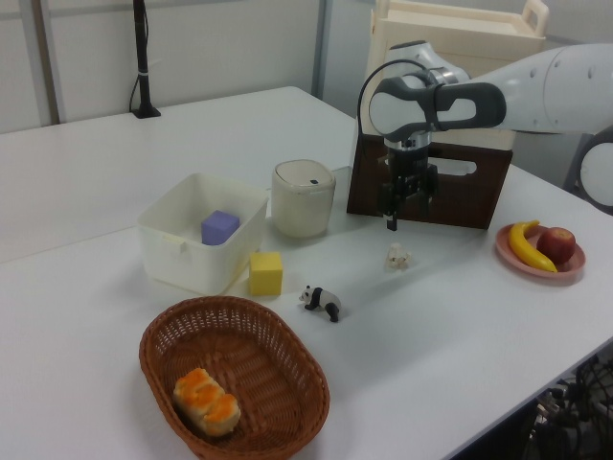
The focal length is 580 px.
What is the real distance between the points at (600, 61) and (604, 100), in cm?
4.5
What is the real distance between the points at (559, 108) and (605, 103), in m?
0.058
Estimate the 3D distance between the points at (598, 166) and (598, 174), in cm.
0.9
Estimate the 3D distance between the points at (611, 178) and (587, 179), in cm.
3.0
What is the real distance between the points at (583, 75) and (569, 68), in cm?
2.3
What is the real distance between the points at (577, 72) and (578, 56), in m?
0.025
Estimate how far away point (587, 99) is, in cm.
67.6
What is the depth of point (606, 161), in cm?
60.6
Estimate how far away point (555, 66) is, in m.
0.713
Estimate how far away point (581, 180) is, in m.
0.645
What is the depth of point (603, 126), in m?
0.689
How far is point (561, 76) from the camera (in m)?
0.701
